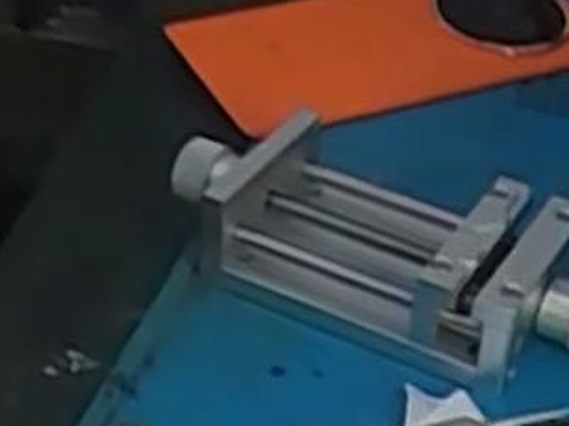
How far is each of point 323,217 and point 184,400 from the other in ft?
0.26

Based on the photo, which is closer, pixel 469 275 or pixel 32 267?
pixel 469 275

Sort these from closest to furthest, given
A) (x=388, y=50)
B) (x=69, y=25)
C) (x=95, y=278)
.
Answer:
(x=95, y=278) → (x=388, y=50) → (x=69, y=25)

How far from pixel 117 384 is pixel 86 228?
0.07 m

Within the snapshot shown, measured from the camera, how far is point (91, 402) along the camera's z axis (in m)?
0.37

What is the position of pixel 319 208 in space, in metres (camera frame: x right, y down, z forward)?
(0.011, -0.001, 0.417)

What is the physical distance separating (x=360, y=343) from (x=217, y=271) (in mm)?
49

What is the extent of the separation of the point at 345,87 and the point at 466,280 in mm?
197

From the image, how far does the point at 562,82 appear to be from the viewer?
50.9 centimetres

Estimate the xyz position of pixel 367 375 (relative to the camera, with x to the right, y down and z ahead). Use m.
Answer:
(0.023, 0.045, 0.377)

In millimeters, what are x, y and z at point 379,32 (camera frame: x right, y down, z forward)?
(37, -72, 545)

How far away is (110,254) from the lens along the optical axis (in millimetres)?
422

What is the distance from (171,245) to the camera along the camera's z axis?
422 mm

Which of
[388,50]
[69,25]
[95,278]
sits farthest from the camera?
[69,25]

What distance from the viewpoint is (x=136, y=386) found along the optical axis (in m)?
0.37

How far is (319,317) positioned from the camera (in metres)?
0.39

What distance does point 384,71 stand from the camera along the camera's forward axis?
548mm

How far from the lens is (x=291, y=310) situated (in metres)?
0.39

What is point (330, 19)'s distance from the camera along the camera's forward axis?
541 mm

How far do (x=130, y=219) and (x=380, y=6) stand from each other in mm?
173

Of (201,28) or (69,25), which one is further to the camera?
(69,25)

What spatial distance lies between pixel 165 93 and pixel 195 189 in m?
0.09
